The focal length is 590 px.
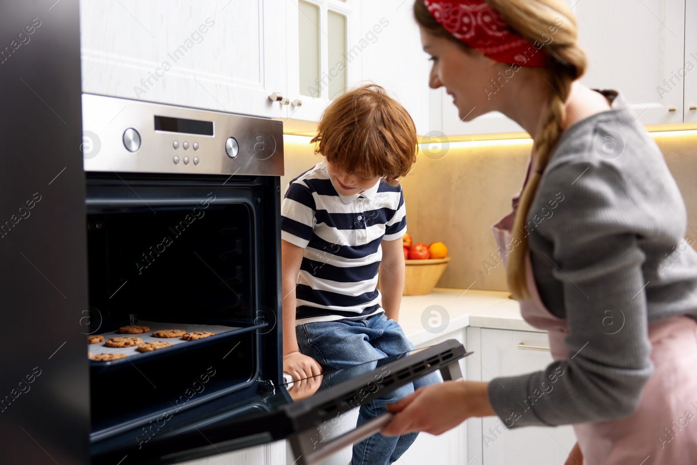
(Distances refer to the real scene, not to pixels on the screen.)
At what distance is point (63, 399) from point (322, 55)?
1033 millimetres

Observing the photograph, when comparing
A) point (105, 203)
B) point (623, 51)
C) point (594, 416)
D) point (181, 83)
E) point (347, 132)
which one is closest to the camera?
point (594, 416)

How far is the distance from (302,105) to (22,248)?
803 mm

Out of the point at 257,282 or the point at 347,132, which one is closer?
the point at 257,282

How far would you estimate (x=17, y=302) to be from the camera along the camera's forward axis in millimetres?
706

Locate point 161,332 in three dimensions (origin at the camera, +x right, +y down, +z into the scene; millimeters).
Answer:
(-313, 168, 995)

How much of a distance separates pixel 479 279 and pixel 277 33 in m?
1.49

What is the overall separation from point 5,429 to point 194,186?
0.41m

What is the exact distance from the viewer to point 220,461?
3.34ft

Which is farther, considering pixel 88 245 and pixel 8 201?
pixel 88 245

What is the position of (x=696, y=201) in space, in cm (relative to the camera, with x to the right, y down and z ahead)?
(118, -11, 202)

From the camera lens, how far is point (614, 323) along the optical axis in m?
0.54

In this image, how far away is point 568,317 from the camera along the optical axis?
1.89 ft

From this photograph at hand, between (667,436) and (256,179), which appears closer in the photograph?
(667,436)

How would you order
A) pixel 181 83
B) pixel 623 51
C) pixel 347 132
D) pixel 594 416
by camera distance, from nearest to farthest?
pixel 594 416, pixel 181 83, pixel 347 132, pixel 623 51

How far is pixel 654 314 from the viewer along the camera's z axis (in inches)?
25.1

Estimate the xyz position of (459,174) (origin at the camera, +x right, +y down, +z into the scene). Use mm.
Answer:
(446, -235, 2391)

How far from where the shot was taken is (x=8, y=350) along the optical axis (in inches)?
27.5

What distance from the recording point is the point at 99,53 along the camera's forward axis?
0.83 metres

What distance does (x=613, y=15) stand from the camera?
5.94 ft

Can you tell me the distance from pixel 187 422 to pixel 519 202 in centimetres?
55

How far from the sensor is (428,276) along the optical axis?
2.21m

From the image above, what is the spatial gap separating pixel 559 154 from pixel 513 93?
12cm
